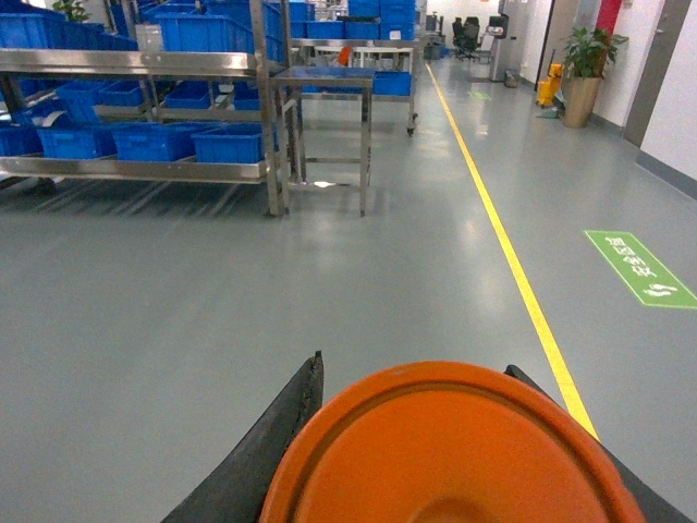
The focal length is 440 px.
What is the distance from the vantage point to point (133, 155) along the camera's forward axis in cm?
244.6

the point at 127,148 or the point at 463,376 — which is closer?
the point at 463,376

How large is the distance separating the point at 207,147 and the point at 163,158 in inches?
11.02

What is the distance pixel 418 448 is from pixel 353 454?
1.0cm

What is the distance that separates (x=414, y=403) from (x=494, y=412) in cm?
1.3

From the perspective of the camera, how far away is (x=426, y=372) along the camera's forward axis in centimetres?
7.2

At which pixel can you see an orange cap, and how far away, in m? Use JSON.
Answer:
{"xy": [452, 447], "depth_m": 0.066}

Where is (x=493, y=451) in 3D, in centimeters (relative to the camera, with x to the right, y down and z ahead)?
(2.1, 2.7, 6.6)

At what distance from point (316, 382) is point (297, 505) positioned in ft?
0.063

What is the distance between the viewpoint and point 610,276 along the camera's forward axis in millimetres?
2094

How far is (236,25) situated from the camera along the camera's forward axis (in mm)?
2156

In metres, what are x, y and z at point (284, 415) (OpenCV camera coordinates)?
(-0.012, 0.023, 0.071)

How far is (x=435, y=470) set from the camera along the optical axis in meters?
0.065

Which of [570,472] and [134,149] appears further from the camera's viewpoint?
[134,149]

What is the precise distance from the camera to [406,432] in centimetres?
6.8

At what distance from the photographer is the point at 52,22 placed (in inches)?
84.25

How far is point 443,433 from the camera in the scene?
6.7 centimetres

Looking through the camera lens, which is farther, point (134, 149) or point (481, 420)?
point (134, 149)
